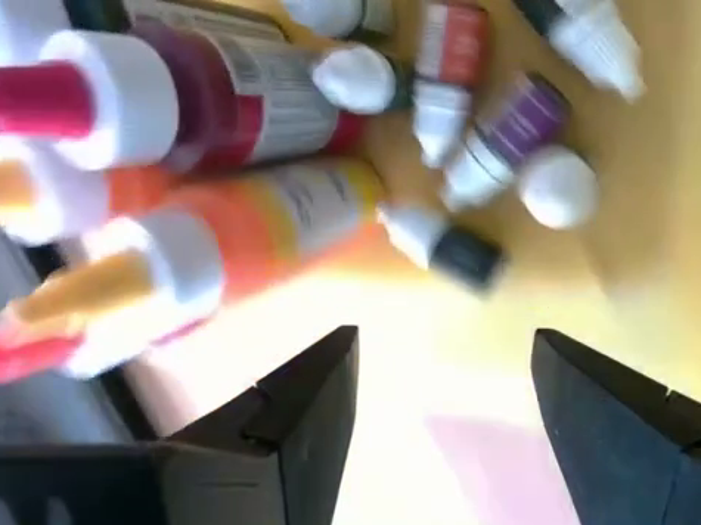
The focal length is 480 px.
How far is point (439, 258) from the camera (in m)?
0.165
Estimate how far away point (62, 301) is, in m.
0.103
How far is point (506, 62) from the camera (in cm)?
14.9
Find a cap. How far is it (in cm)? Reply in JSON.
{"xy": [560, 192], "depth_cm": 14.3}
